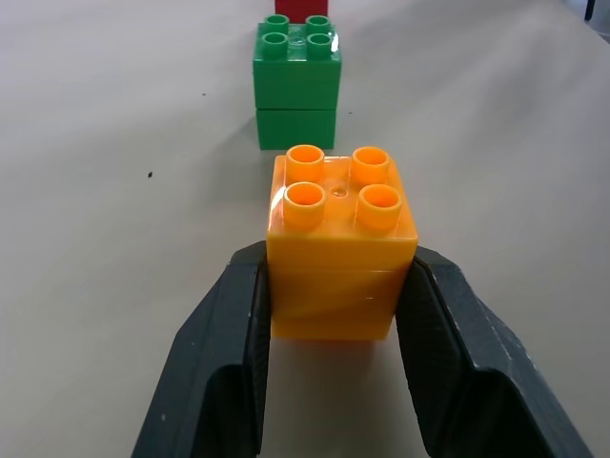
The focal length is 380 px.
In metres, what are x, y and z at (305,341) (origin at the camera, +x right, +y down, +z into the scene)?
(0.000, 0.027, 0.093)

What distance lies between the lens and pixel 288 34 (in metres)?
0.151

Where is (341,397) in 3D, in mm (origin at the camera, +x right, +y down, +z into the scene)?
(8, 38, 85)

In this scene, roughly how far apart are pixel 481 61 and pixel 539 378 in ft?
0.670

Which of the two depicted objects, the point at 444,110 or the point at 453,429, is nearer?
the point at 453,429

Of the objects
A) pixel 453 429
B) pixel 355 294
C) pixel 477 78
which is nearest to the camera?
pixel 453 429

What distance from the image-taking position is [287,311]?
92 mm

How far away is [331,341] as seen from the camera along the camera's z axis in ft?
0.306

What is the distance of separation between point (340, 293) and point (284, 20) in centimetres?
11.9

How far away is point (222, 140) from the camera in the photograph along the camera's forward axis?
16.6 cm

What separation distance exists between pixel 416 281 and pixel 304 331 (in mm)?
31

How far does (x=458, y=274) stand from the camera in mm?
75

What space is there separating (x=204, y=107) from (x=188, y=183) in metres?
0.054

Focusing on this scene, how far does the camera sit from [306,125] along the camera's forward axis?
15.7cm

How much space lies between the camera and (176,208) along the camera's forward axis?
13.8cm

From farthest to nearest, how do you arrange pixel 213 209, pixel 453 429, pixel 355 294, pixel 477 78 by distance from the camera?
pixel 477 78
pixel 213 209
pixel 355 294
pixel 453 429

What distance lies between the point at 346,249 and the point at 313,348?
2.9 cm

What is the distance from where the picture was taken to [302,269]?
8.3 cm

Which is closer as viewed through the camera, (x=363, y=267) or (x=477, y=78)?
(x=363, y=267)

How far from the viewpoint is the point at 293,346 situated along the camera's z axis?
0.092 metres

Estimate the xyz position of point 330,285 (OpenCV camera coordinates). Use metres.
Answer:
(0.006, 0.013, 0.086)

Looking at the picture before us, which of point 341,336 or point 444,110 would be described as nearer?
point 341,336

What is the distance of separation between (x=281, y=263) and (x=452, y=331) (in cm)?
3.7
